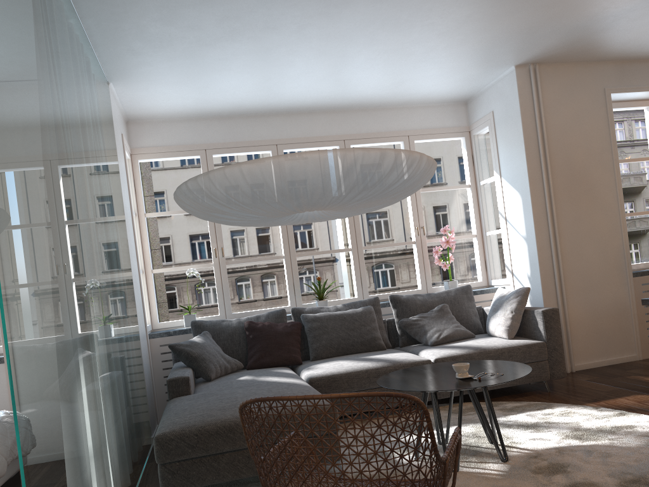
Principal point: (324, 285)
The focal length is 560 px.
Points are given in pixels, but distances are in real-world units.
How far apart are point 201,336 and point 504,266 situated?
46490 millimetres

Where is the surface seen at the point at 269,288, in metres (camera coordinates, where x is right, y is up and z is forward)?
(-5.94, -0.34, 59.99)

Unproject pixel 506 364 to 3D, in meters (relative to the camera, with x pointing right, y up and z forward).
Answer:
(1.04, -0.45, 3.20)

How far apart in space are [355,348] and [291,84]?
7.60 ft

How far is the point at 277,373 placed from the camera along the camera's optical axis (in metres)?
4.16

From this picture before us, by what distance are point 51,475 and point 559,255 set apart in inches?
177

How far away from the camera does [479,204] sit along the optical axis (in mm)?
5929

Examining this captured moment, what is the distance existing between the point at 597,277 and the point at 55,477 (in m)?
4.81

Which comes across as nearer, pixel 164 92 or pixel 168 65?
pixel 168 65

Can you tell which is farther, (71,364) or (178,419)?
(178,419)

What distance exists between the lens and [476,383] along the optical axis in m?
2.81

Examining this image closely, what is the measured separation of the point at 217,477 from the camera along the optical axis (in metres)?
2.89

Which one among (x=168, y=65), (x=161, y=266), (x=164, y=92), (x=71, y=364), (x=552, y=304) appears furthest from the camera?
(x=161, y=266)

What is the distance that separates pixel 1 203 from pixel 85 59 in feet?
7.11

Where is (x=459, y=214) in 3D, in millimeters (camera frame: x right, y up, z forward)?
(12964, 6801, 53696)

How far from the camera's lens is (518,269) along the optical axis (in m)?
5.35

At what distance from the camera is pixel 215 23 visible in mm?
3572

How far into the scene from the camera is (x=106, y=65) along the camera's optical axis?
13.1 feet

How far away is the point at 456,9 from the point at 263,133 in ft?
7.54

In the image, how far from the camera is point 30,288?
1751mm

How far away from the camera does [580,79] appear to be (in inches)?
203

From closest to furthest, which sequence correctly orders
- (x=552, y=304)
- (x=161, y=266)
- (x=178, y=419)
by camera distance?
(x=178, y=419) < (x=552, y=304) < (x=161, y=266)
